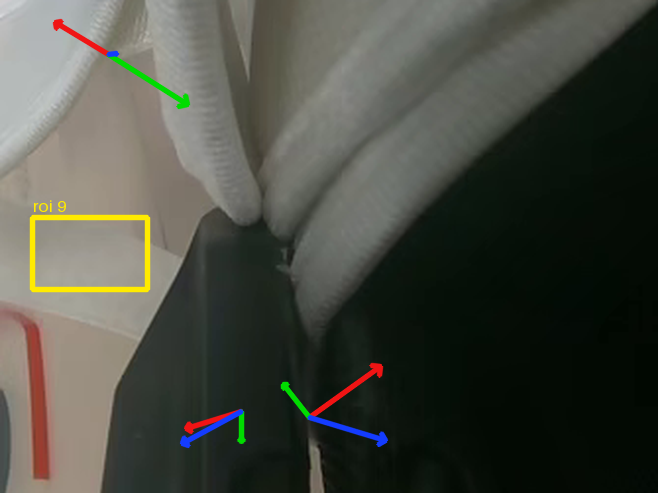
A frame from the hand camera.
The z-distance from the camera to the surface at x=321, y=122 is 0.067 m.
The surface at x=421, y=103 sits 0.062 m from the camera.
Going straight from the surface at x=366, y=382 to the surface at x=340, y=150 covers 0.019 m.
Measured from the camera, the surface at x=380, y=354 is 0.064 m away.
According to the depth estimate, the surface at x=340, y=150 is 0.067 m from the camera.
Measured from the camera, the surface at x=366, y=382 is 0.064 m away.
